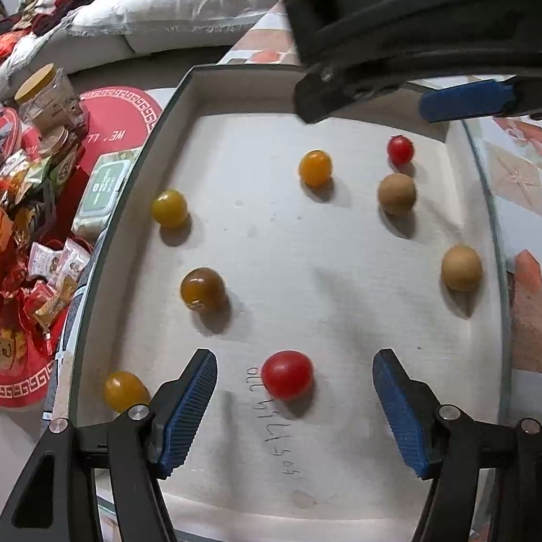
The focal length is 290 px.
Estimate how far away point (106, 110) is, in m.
0.492
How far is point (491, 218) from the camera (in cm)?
14.0
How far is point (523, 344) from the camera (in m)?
0.148
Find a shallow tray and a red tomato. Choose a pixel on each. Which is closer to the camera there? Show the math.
Shallow tray: pixel (335, 281), depth ≈ 15.6 cm
Red tomato: pixel (287, 372), depth ≈ 12.3 cm
Compare the depths: 12.3 < 15.6
Closer: red tomato
